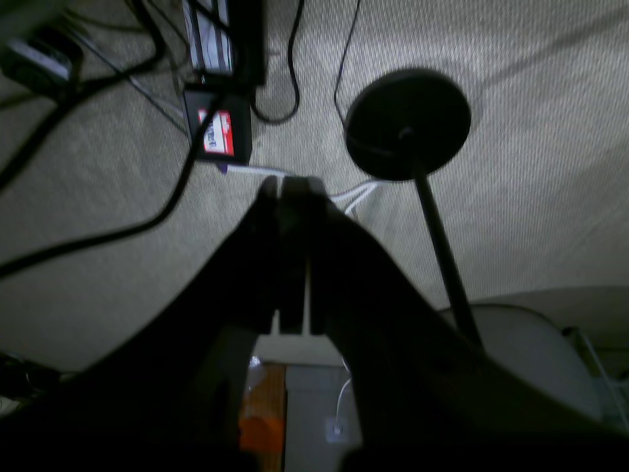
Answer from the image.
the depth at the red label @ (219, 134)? 563 mm
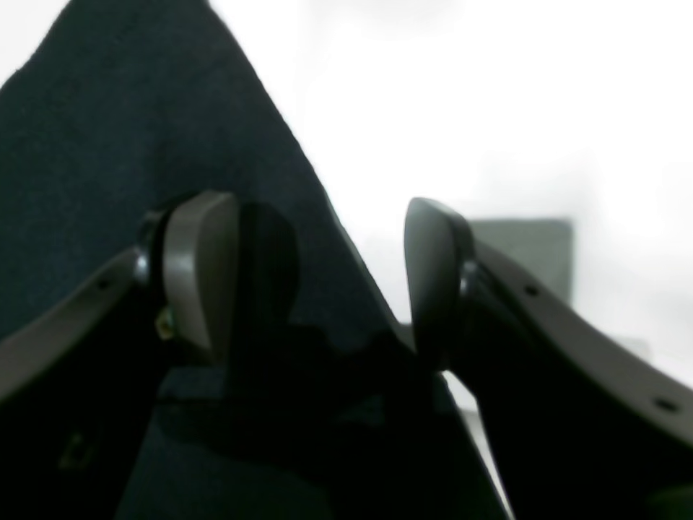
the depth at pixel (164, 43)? 149 mm
